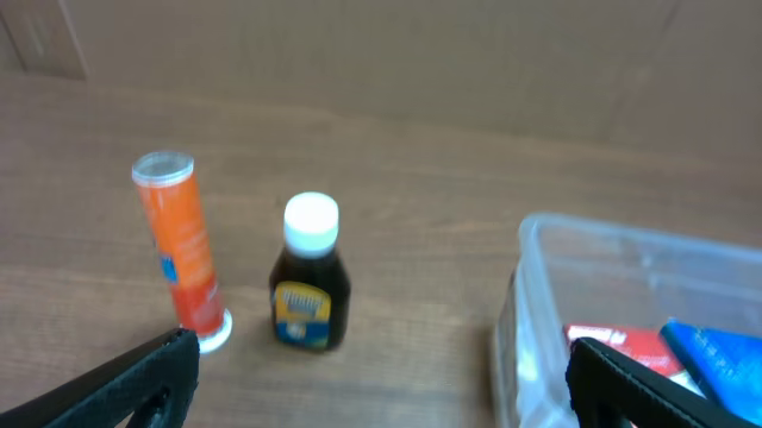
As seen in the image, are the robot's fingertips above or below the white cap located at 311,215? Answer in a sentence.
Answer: In the image, the robot's fingertips are below the white cap located at 311,215.
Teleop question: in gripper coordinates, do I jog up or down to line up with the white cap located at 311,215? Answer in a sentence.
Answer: Go down.
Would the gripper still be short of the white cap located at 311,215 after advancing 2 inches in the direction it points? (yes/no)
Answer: yes
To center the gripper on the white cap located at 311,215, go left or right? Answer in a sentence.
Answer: The answer is left.
